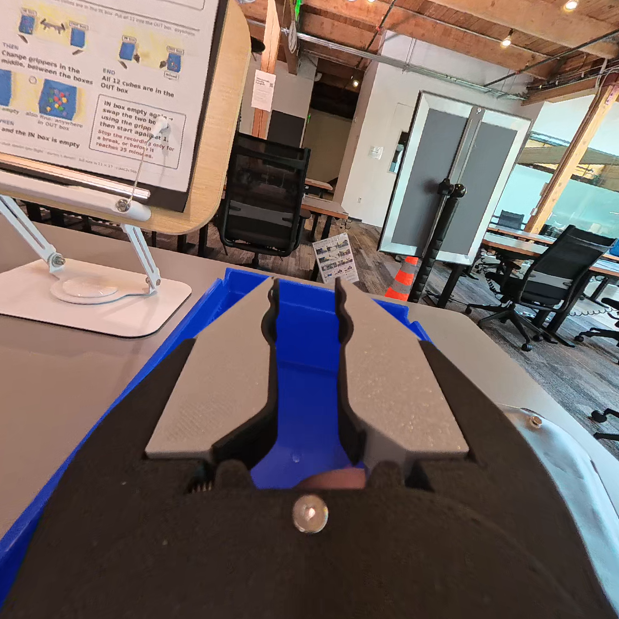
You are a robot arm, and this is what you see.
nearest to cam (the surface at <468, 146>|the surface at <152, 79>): the surface at <152, 79>
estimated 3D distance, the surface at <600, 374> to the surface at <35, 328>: 343 cm
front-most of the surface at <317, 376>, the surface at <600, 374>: the surface at <317, 376>
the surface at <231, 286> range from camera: 33 cm
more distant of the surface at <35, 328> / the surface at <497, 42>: the surface at <497, 42>
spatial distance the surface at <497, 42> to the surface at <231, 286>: 685 cm
